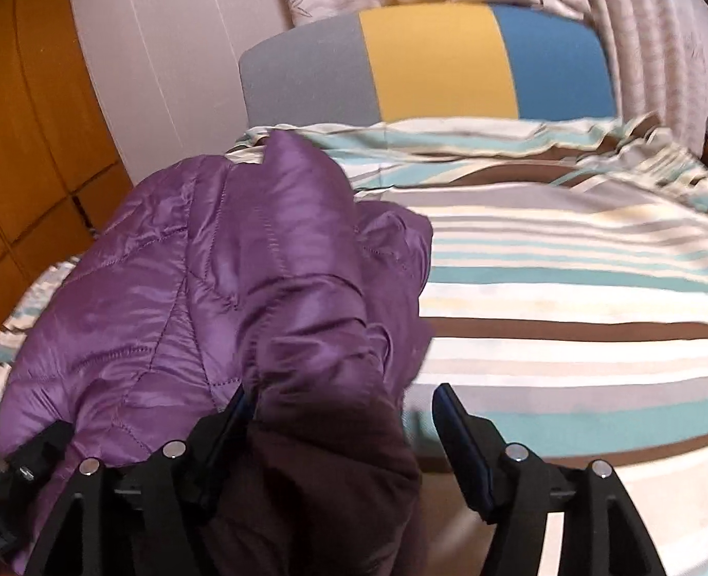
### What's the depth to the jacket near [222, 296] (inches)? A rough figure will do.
about 5 in

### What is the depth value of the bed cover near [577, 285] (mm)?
about 188 mm

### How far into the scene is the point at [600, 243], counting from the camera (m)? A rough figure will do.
about 0.21 m

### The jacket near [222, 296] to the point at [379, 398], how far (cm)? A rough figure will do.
about 8 cm

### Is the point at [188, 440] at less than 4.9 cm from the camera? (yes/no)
no

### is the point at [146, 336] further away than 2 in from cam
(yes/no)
yes

